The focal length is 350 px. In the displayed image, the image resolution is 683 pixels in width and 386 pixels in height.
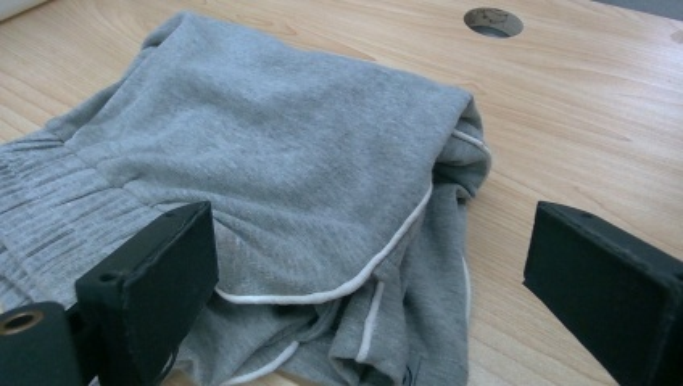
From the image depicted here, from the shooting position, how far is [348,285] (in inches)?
4.52

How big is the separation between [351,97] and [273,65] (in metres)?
0.054

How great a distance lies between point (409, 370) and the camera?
12.8 cm

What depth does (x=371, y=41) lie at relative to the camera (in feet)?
0.924

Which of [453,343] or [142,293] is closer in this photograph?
[142,293]

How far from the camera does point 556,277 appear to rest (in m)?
0.083

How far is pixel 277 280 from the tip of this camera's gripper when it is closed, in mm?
39

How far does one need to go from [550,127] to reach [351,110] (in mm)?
152

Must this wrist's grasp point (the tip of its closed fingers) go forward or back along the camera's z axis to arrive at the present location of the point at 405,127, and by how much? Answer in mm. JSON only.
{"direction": "forward", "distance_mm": 25}

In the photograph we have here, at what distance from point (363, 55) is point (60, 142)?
7.92 inches

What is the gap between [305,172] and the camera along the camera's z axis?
5.49 inches

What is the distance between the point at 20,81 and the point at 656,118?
43.9cm

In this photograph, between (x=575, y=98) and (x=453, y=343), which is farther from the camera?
(x=575, y=98)

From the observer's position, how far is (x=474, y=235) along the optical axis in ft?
0.585

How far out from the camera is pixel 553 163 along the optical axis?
0.207 m

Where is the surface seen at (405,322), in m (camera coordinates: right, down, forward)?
(0.024, 0.049, 0.131)

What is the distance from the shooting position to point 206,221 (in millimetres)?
87

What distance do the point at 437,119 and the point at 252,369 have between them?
0.119 m

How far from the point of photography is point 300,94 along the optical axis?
0.503 ft

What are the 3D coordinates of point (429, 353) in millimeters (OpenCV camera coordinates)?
(34, 61, 133)

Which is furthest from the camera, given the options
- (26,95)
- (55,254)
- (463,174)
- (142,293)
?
(26,95)

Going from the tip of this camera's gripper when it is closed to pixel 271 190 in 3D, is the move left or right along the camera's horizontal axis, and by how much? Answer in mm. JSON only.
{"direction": "left", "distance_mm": 36}

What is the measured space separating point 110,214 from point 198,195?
0.111 ft

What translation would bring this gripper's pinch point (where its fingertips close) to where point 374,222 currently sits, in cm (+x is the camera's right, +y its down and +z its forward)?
(0.3, 0.4, 1.2)

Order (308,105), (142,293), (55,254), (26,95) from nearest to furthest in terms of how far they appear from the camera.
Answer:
(142,293)
(55,254)
(308,105)
(26,95)

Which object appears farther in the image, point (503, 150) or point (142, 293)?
point (503, 150)

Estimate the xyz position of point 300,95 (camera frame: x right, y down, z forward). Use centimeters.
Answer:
(-1.8, -4.2, 15.3)
